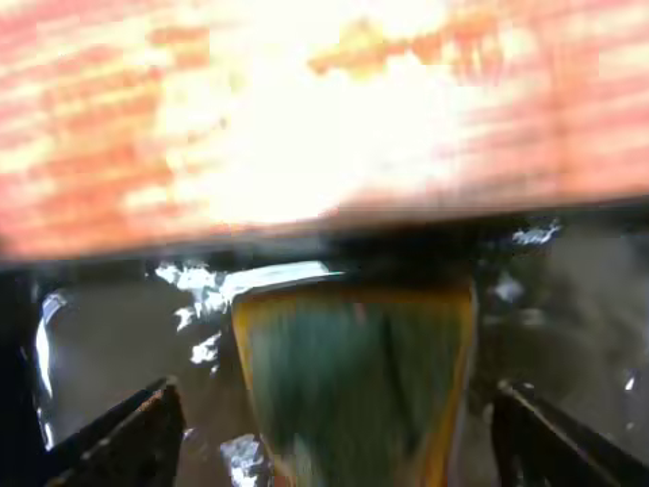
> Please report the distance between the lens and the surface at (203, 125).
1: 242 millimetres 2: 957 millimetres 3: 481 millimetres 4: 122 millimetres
4
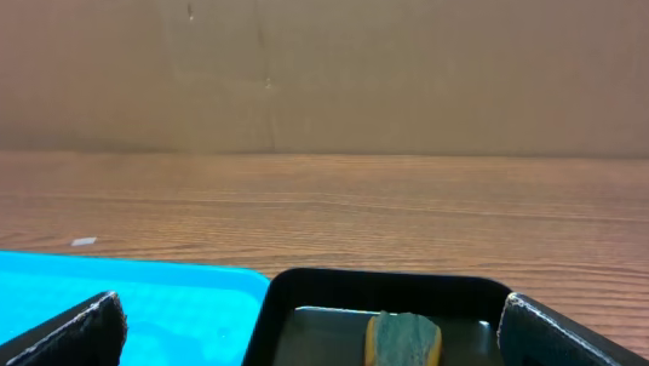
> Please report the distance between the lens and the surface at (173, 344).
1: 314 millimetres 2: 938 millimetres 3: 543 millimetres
1
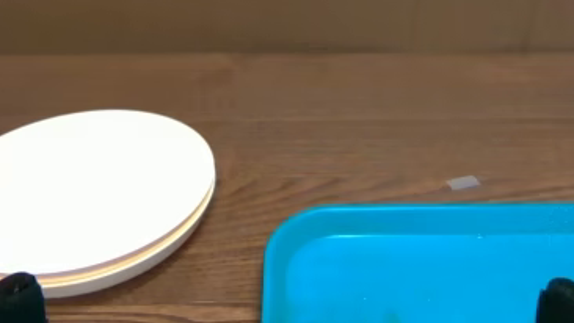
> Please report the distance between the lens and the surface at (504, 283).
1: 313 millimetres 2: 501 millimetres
1
